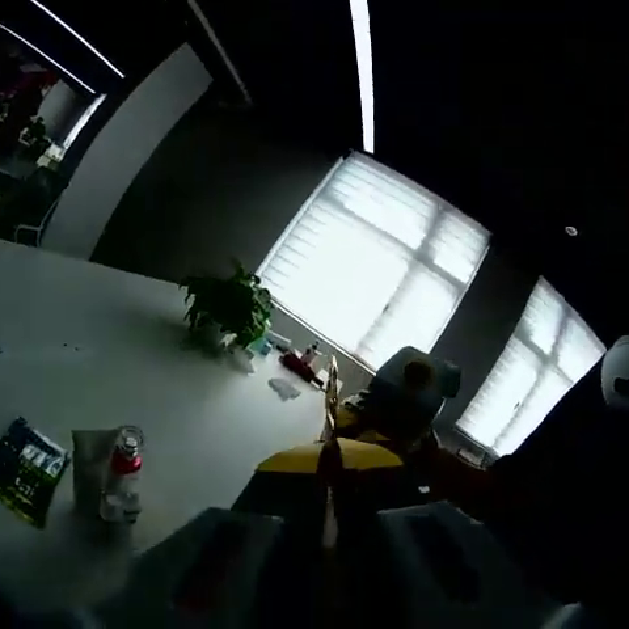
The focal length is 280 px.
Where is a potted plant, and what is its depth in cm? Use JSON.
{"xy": [232, 304], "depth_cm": 103.7}
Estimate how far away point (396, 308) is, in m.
2.474
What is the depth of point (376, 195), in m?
2.552
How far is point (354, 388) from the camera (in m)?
2.420
